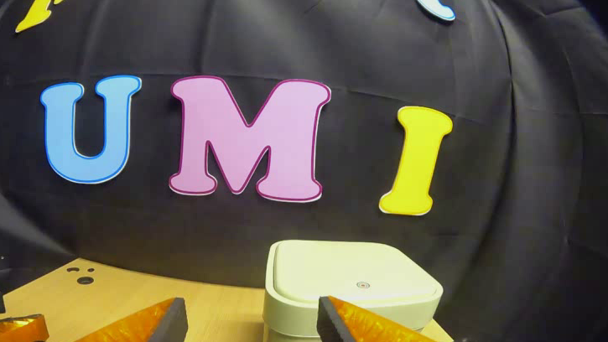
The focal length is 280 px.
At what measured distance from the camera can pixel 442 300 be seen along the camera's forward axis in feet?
2.362

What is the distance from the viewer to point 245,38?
1.741 ft

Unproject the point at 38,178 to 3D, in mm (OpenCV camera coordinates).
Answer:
(-734, 5, 483)

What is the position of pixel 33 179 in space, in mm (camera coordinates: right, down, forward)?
(-760, 10, 479)

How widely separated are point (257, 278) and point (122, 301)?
0.378 m

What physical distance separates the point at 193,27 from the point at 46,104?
1.471ft

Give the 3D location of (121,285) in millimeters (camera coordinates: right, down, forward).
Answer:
(-504, 369, 569)

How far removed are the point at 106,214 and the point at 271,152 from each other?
1.584ft

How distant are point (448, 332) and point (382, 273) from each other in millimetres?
733

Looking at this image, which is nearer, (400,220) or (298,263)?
(298,263)

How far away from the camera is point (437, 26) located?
57.8 cm

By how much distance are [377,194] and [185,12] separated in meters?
0.676

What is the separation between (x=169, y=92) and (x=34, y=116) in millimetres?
428

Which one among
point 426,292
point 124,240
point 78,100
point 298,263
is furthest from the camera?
point 124,240

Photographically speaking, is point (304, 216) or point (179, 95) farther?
point (304, 216)

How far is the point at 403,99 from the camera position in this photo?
23.39 inches

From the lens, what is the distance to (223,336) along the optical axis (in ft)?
1.496

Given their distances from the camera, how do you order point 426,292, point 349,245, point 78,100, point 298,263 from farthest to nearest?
point 78,100, point 349,245, point 298,263, point 426,292

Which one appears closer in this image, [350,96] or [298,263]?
[298,263]

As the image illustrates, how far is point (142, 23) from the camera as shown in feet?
1.560

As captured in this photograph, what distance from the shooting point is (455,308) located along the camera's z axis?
0.688 meters

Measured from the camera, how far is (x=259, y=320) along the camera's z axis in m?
0.539

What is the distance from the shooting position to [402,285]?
0.260 metres
